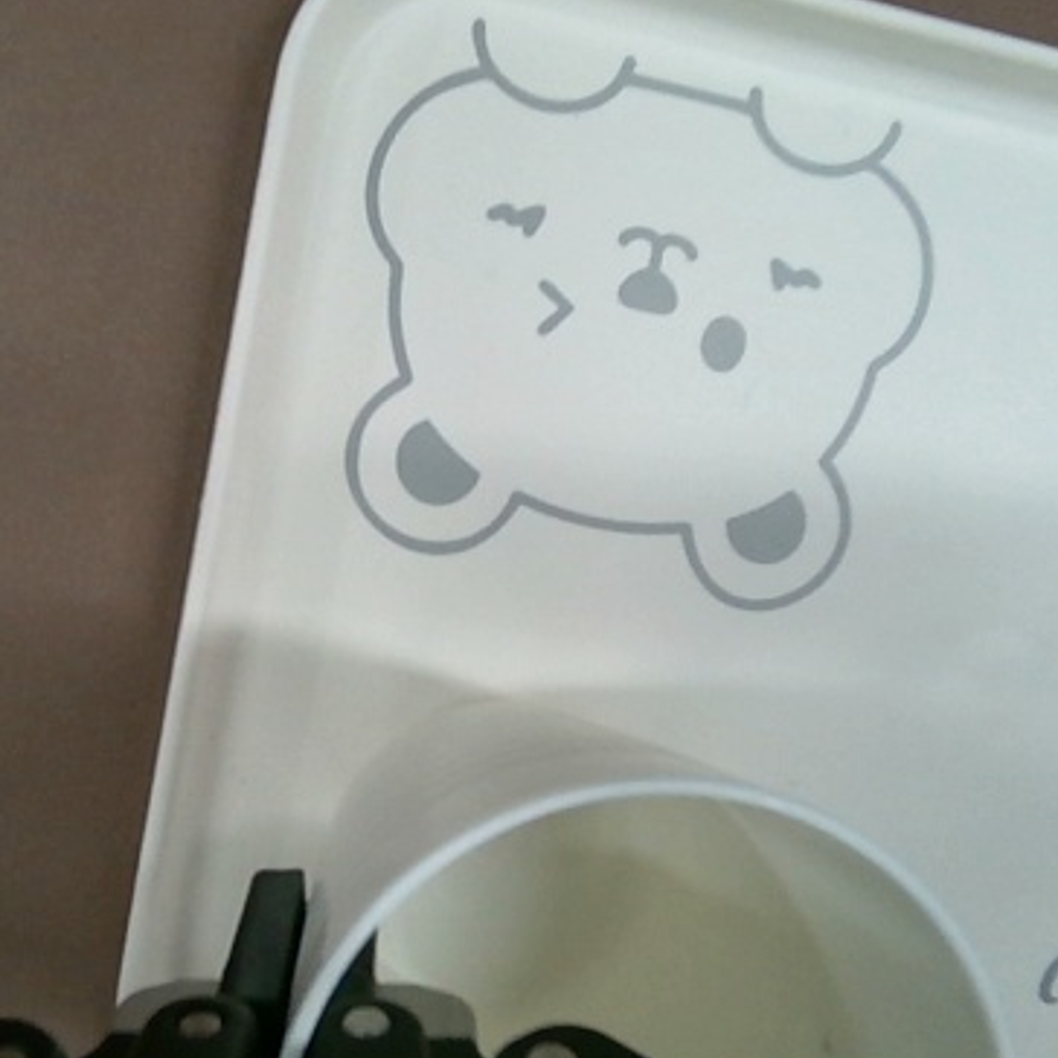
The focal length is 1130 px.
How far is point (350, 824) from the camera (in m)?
0.19
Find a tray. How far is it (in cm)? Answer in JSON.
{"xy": [768, 379], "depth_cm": 20.3}
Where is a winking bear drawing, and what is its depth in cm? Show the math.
Pixel: (652, 306)
Opposite edges: (389, 273), (870, 388)
Size in the image = sqrt((870 - 389)^2 + (388 - 273)^2) = 495 px
Actual size ≈ 9.0 cm
Distance = focal length * actual size / size in the image = 1130 * 9.0 / 495 = 20.5 cm
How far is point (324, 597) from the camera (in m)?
0.20
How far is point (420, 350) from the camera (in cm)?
19.5
